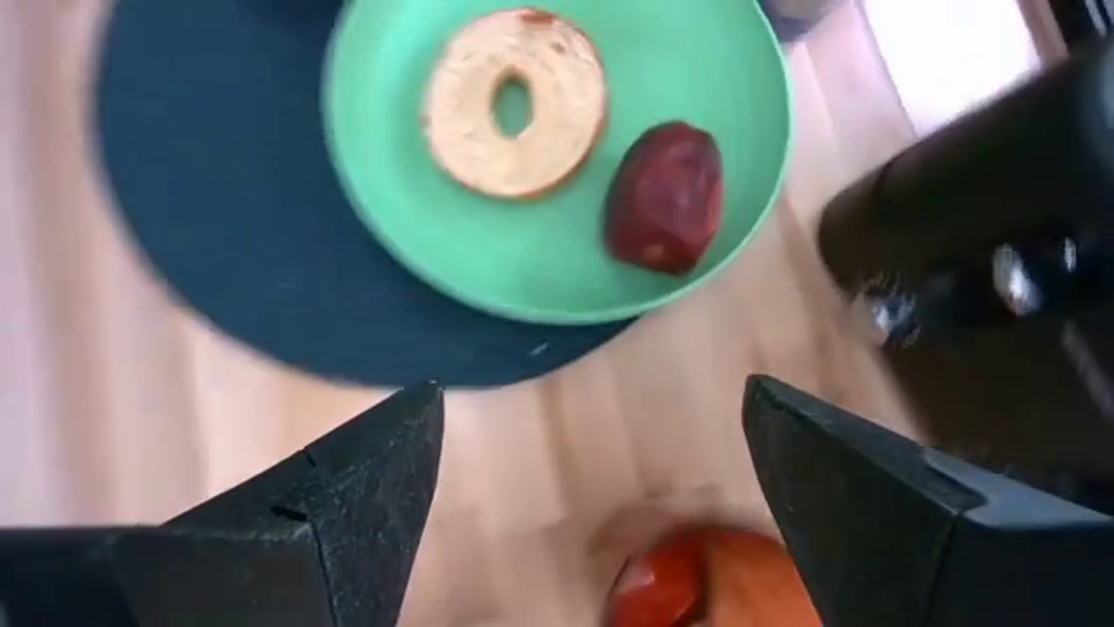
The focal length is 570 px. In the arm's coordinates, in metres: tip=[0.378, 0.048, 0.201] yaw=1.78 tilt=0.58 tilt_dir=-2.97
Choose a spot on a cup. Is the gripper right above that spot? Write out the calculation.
Cup: pixel (698, 584)
Where the gripper would land: (571, 426)
Offset right in the picture ≈ 0.067 m
Offset up in the picture ≈ -0.082 m
Picture right, in the arm's axes = (cos(yaw), sin(yaw)) = (cos(1.78), sin(1.78)) = (-0.208, 0.978)
Picture up, in the arm's axes = (-sin(yaw), cos(yaw)) = (-0.978, -0.208)
Move = offset right × picture right + offset up × picture up = 0.067 × (-0.208, 0.978) + (-0.082) × (-0.978, -0.208) = (0.066, 0.083) m
New position = tip + move = (0.378, 0.048) + (0.066, 0.083) = (0.444, 0.131) m
Length of the move = √(0.066² + 0.083²) = 0.106 m
Lined up (within 0.02 m)? 0.106 ≥ 0.02, so no
